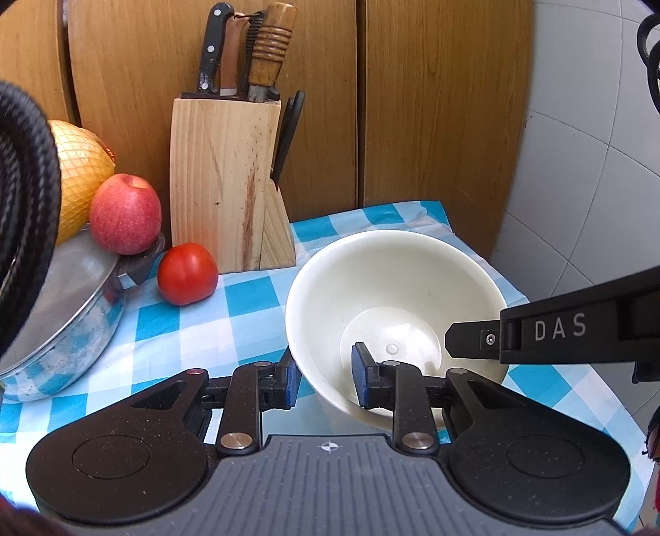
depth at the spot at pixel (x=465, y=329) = 13.5 cm
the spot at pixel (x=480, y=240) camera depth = 65.5 cm
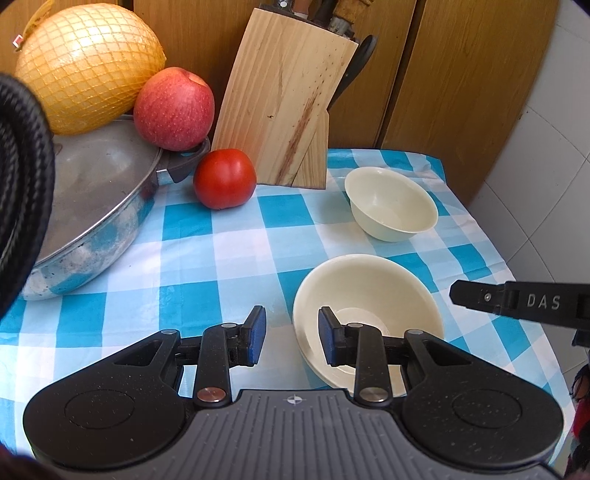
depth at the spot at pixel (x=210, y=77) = 29.3 cm
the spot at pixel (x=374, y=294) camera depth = 22.9 cm
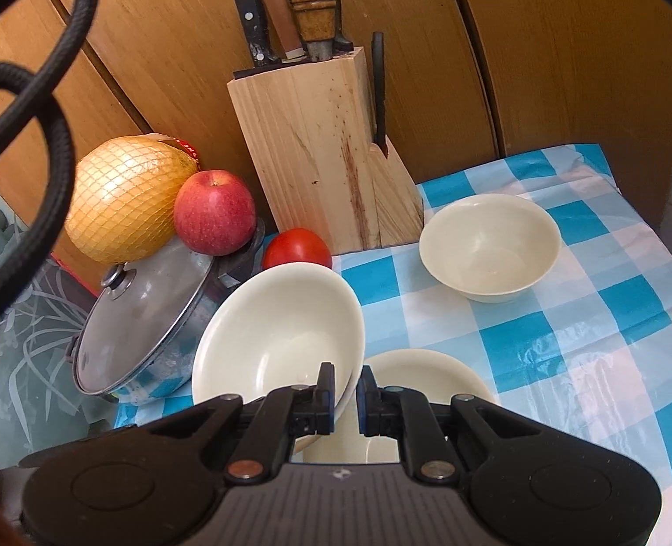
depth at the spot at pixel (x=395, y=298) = 29.3 cm
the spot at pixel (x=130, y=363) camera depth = 25.3 cm
